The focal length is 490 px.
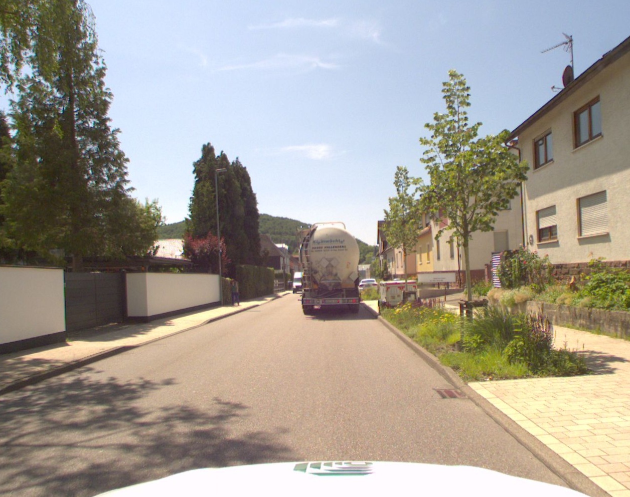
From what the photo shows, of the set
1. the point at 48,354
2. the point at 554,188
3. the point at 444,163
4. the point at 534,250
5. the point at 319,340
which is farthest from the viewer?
the point at 534,250

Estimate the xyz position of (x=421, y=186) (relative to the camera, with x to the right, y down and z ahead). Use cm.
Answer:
(198, -111, 908)

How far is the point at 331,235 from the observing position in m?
19.4

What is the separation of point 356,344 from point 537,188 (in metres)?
12.3

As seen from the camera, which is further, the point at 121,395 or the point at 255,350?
the point at 255,350

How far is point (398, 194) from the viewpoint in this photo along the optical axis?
17.5m

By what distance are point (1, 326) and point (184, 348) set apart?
3741 mm

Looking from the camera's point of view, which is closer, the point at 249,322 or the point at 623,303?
the point at 623,303

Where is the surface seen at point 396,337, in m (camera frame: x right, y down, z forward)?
(2.10, 2.30, 12.44)

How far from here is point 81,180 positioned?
17286mm

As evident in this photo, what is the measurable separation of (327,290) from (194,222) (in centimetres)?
1979

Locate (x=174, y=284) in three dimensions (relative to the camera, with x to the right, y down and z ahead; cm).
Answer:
(-610, 157, 2122)

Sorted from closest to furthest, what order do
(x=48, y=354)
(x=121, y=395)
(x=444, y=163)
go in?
(x=121, y=395), (x=444, y=163), (x=48, y=354)

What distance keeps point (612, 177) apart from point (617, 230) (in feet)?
5.19

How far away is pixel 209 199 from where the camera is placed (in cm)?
4004

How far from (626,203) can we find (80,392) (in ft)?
47.0

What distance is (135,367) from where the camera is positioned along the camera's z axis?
29.3ft

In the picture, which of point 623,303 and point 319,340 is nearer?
point 623,303

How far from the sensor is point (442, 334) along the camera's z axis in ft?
34.6

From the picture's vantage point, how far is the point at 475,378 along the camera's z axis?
684cm

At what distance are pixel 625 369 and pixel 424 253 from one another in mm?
37569

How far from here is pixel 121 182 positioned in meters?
18.9

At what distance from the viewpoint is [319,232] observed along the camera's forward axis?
64.1 feet
